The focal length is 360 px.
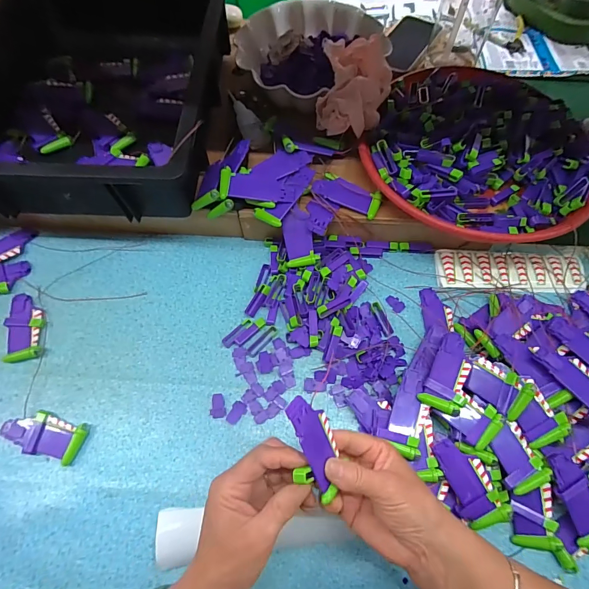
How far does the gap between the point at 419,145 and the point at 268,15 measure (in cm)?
34.3

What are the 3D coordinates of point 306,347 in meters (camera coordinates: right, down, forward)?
(0.016, 0.066, 0.431)

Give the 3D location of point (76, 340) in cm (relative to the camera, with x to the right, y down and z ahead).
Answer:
(-26.8, 5.9, 45.9)

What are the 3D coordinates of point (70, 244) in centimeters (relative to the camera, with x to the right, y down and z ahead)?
(-31.4, -6.9, 52.8)

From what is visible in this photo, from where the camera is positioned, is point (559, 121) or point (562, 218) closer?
point (562, 218)

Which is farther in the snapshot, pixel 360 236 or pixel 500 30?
pixel 500 30

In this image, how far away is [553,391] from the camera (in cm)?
35.9

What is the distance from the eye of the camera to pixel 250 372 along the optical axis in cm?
43.2

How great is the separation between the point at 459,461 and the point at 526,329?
0.180 meters

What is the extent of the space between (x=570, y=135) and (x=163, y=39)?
655 mm

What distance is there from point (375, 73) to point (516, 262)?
12.42 inches

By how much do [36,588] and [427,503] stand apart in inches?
14.91

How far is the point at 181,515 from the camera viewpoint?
14.36 inches

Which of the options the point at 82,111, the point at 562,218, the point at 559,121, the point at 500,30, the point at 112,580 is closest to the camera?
the point at 112,580

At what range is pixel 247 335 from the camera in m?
0.448

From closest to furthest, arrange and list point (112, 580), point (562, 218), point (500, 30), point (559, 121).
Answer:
1. point (112, 580)
2. point (562, 218)
3. point (559, 121)
4. point (500, 30)

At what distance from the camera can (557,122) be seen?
475mm

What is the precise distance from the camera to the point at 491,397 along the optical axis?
1.204 ft

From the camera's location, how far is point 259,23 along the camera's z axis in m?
0.577

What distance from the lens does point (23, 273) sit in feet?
1.647

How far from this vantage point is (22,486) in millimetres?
388

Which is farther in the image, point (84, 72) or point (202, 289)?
point (84, 72)

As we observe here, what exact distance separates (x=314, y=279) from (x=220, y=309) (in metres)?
0.129
